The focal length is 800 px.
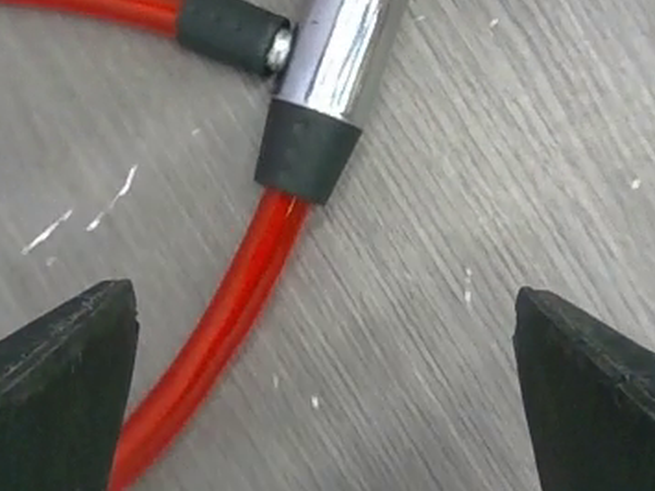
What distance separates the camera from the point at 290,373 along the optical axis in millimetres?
216

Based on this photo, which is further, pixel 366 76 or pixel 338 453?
pixel 338 453

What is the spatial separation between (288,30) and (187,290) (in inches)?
2.91

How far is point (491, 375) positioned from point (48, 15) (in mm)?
154

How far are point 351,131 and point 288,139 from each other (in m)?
0.015

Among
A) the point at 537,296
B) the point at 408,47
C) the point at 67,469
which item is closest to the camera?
the point at 67,469

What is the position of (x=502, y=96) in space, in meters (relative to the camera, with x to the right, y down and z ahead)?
(0.046, -0.039, 0.209)

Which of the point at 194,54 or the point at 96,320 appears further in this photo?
the point at 194,54

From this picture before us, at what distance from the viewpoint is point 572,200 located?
0.686 ft

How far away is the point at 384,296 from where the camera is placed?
21.3 cm

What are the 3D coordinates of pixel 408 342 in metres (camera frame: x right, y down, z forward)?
(0.022, 0.026, 0.214)

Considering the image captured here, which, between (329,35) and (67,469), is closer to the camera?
(67,469)

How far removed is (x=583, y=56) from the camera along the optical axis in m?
0.207

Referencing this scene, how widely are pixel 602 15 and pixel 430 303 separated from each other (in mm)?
88

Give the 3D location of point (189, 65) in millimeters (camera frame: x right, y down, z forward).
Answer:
(-37, -49, 213)

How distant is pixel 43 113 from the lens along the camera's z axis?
0.709ft

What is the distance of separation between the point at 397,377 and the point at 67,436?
11.5cm

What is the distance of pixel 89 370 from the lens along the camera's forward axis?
0.406 ft

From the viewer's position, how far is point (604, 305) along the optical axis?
210 mm

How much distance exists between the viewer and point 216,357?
0.207 m

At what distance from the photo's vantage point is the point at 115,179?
0.708ft

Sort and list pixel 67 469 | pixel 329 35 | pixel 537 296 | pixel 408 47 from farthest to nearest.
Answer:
pixel 408 47
pixel 329 35
pixel 537 296
pixel 67 469
